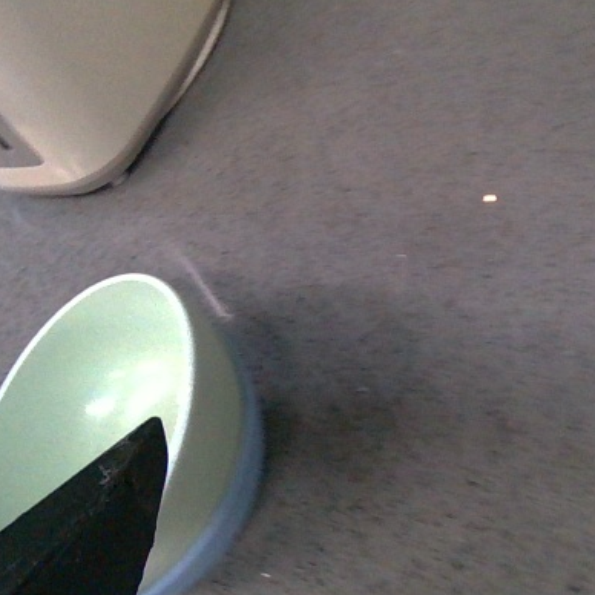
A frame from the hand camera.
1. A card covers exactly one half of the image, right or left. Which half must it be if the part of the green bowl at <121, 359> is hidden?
left
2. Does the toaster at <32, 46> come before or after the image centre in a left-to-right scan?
before
